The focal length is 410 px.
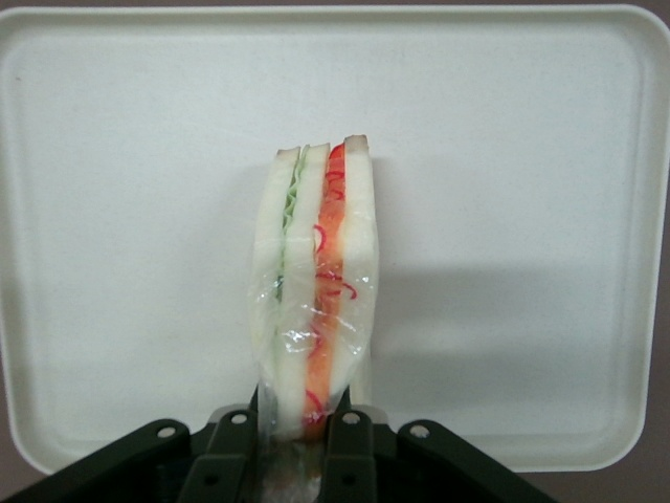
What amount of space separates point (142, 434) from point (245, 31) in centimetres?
20.5

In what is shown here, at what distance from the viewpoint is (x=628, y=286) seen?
24.1 cm

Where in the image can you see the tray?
(523,157)

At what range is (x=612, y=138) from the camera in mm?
230

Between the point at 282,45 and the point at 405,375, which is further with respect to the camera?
the point at 405,375

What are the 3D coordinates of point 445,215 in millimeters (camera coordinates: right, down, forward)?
(62, -24, 235)

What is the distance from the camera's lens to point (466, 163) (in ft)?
0.760

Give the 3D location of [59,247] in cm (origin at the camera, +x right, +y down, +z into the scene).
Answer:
(-16.3, -0.5, 23.6)

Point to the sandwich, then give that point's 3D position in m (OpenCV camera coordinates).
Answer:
[314, 283], at (-0.007, 0.008, 0.130)

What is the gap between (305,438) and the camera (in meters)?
0.120

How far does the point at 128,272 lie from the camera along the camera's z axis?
238mm

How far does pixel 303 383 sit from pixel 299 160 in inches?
3.42

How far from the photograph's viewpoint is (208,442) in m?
0.110

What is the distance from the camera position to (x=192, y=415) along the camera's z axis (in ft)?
0.819

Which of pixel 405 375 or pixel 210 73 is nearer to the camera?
pixel 210 73

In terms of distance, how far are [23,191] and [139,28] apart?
0.113 m

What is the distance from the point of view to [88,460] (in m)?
0.099
